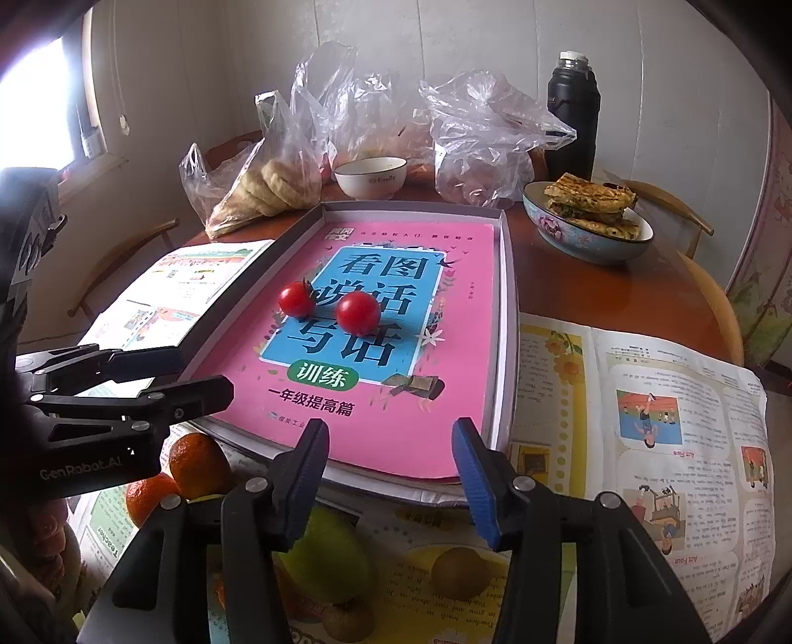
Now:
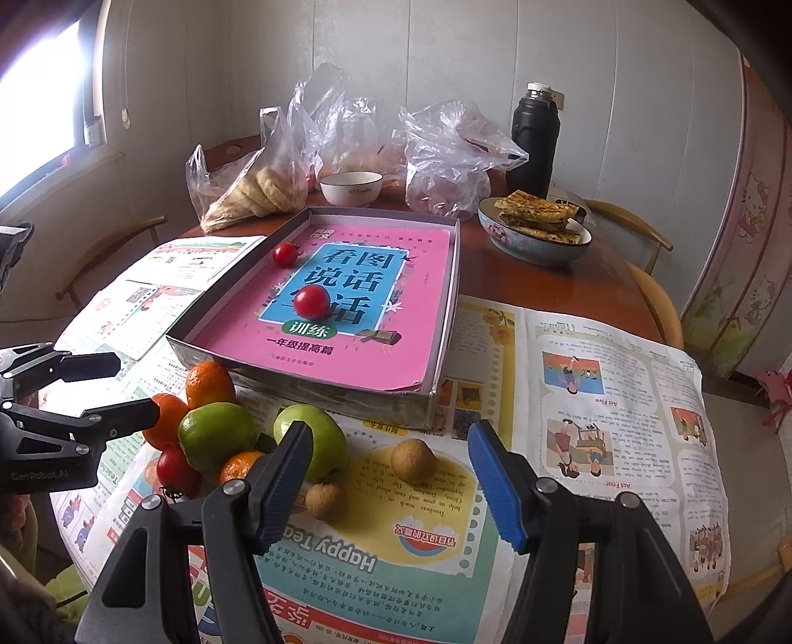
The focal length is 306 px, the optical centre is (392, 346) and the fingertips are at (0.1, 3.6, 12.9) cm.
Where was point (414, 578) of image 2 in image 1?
out of view
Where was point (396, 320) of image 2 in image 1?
[437, 359]
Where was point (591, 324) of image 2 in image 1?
[666, 347]
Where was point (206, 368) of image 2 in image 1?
[193, 444]
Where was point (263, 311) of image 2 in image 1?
[265, 346]
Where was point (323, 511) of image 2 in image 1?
[345, 633]
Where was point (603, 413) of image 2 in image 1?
[680, 470]
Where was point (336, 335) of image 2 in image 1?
[358, 384]
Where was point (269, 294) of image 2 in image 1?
[273, 320]
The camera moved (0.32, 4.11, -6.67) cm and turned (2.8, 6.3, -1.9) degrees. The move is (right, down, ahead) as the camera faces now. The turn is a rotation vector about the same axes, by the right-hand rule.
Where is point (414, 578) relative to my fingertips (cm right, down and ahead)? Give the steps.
In image 1: out of view, so can't triangulate
Estimated depth: about 12.9 cm
Right of the camera: about 1.2 cm
Down from the camera: about 12.5 cm
From the fingertips = (right, down, depth) - fingertips = (1.2, 12.5, 12.9) - (0.1, 3.6, 12.9) = (1.1, 8.9, 0.0) cm
Between the fingers? no
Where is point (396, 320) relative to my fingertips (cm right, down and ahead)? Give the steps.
In image 1: (437, 359)
Lens distortion: small
Corrected for the turn = (437, 359) rotated by (-2.8, -6.3, 1.9) degrees = (402, 375)
Disparity in y = 375 - 320 = 55 px
Pixels from centre = 375 - 346 = 29 px
Depth = (focal length * move down - pixels from centre * move ahead) / disparity = (306 * 4.11 - 29 * (-6.67)) / 55 = (1257.66 - (-193.43)) / 55 = 1451.09 / 55 = 26.4 cm
Right of the camera = (x - centre x) * depth / focal length = (396 - 392) * 26.4 / 306 = 0.3 cm
Down from the camera = (y - centre y) * depth / focal length = (320 - 346) * 26.4 / 306 = -2.2 cm
From the fingertips = (right, down, depth) - fingertips = (0.3, -2.2, 26.4) - (0.1, 3.6, 12.9) = (0.2, -5.8, 13.5) cm
Between the fingers? no
